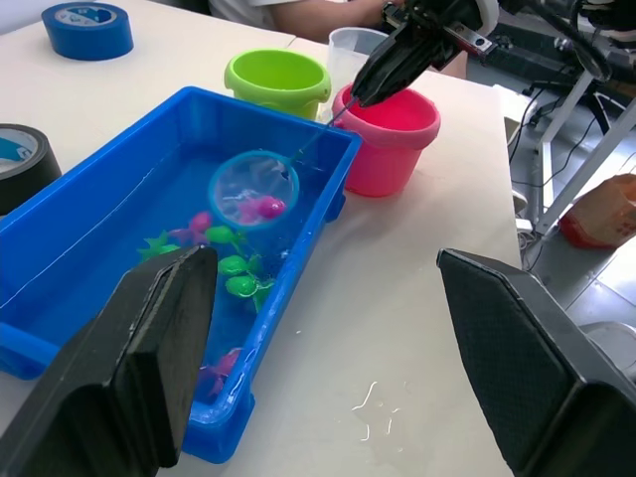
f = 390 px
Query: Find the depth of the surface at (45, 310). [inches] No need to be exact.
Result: 10 in
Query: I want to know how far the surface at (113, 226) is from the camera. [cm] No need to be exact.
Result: 32 cm
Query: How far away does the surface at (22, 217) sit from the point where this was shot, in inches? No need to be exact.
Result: 10 in
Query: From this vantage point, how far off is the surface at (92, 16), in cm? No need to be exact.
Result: 60 cm
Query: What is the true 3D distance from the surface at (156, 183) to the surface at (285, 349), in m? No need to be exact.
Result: 0.20 m
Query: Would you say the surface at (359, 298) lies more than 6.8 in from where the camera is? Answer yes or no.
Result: yes
